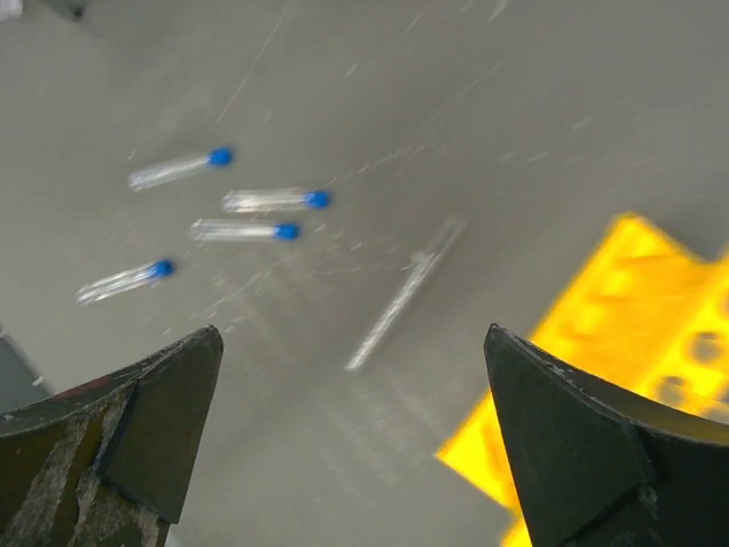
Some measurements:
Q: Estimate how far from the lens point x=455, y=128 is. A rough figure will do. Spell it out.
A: Three hundred fifty millimetres.
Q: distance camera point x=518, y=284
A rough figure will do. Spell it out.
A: Three hundred forty-six millimetres.
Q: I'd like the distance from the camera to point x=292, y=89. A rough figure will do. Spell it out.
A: Three hundred sixty-two millimetres.
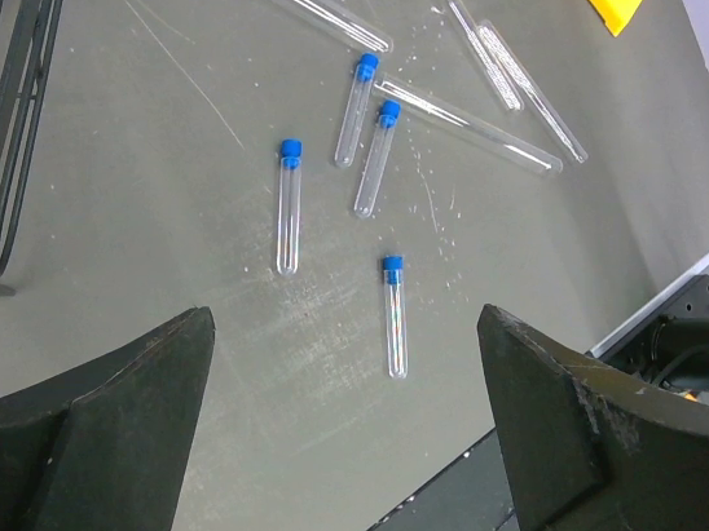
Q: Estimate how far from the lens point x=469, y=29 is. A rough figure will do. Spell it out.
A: Four hundred nine millimetres.
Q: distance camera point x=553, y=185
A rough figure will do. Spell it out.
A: Four hundred thirty-six millimetres.
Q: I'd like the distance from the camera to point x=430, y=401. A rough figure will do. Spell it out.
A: Three hundred sixty-seven millimetres.
